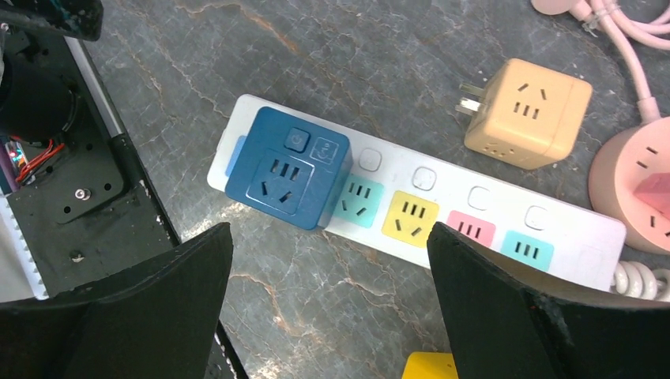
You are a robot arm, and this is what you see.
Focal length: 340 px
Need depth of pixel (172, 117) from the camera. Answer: Close to 30.1cm.
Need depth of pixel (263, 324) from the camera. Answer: Close to 27.7cm.
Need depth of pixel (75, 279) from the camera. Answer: Close to 28.6cm.
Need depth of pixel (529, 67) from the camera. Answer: Close to 22.5cm.
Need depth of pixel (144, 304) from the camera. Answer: Close to 8.0cm.
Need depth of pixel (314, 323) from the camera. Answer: Close to 27.4cm.
